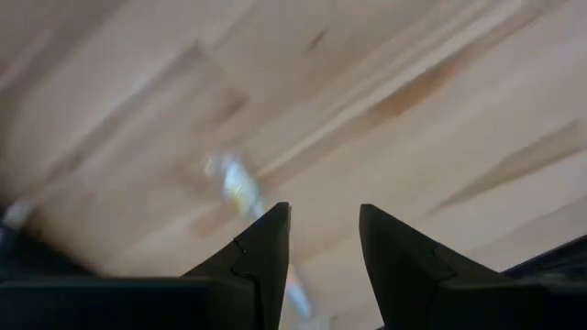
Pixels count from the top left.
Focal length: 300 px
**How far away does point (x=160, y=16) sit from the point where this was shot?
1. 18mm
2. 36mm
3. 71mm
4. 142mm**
4. 142mm

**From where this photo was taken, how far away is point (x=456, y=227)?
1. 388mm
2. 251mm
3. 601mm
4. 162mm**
2. 251mm

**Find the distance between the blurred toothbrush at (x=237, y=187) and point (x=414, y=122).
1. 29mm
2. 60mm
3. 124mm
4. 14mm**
3. 124mm

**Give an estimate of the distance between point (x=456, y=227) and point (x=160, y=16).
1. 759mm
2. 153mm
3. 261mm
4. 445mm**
3. 261mm

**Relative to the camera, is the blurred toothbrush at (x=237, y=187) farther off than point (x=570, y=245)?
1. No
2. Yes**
1. No

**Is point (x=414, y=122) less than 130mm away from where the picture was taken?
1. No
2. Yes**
1. No

